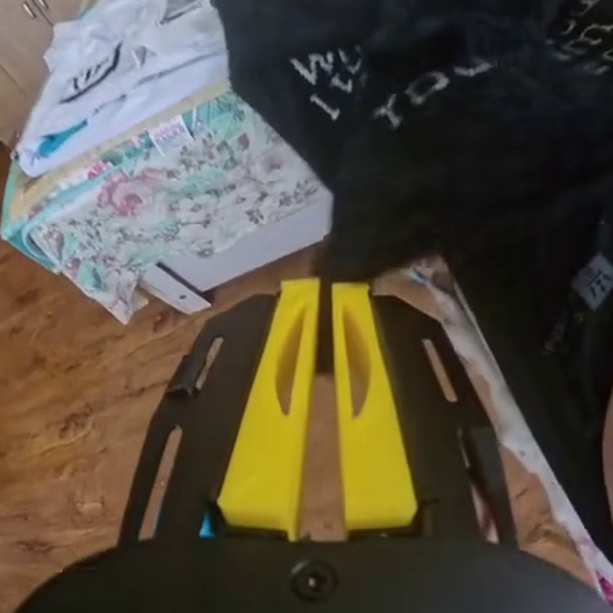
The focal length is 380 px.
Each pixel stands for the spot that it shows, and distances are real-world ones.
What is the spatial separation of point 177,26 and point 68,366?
3.451 feet

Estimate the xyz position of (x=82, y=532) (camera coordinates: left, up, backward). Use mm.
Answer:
(668, -673, -922)

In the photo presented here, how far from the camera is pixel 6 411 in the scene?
114.4 centimetres

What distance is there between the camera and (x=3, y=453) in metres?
1.090

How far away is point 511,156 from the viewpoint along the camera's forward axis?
217 millimetres

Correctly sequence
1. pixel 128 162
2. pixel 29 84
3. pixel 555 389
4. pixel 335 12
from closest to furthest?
1. pixel 555 389
2. pixel 335 12
3. pixel 128 162
4. pixel 29 84

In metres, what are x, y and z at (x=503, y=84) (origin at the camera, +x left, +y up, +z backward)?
(-0.143, 0.160, -0.226)

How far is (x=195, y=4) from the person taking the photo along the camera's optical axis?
0.577 m

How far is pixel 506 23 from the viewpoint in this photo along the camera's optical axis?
297mm

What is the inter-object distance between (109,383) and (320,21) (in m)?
1.071

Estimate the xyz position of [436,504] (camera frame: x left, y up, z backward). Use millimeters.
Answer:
(-23, -36, -62)

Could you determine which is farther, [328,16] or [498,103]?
[328,16]

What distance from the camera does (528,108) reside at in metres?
0.212

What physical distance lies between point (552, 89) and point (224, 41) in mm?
458

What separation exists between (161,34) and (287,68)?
31.7cm

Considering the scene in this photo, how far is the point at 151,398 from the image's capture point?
3.308ft

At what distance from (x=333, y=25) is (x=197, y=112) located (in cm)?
21.7

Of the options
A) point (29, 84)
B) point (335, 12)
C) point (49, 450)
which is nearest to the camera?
point (335, 12)

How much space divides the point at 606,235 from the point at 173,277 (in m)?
0.839

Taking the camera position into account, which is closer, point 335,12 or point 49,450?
point 335,12

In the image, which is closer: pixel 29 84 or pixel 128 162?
pixel 128 162

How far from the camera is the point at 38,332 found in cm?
121.3

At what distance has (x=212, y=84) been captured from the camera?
458 millimetres
